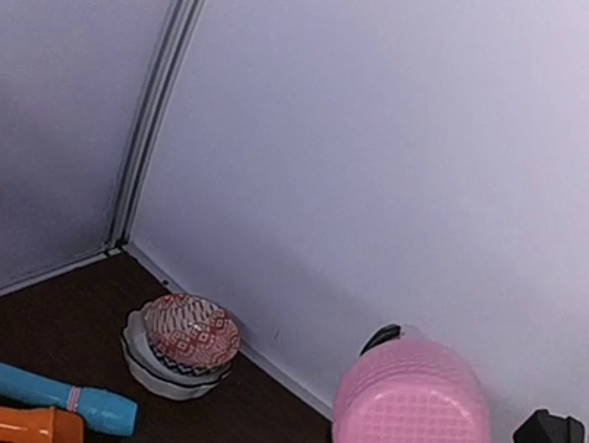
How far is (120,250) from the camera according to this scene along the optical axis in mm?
760

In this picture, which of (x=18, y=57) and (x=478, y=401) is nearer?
(x=478, y=401)

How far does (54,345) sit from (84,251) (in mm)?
222

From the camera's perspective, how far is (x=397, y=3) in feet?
1.612

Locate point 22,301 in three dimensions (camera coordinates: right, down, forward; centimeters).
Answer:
(-34.7, 10.2, 56.6)

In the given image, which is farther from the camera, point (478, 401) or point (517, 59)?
point (517, 59)

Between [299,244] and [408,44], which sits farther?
[299,244]

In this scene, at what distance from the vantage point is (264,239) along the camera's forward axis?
64.6cm

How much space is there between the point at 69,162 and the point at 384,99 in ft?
1.369

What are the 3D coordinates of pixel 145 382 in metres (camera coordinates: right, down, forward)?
(-0.174, 0.183, 0.538)

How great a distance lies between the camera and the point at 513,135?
46.2 cm

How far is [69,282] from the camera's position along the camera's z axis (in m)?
0.635

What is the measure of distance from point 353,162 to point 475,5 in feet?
0.721

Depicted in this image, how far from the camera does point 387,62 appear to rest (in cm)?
51.3

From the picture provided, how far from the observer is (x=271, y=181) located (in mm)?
620

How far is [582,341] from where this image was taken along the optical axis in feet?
1.530

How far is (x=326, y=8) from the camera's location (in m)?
0.534

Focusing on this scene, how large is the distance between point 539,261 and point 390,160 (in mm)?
196

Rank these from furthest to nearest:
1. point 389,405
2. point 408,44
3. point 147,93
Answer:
point 147,93, point 408,44, point 389,405

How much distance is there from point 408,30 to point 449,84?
7.4 cm

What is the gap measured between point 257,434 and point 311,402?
0.107 m

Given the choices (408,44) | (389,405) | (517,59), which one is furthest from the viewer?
(408,44)

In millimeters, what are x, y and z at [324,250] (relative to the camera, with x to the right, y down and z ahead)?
(36, 35, 604)
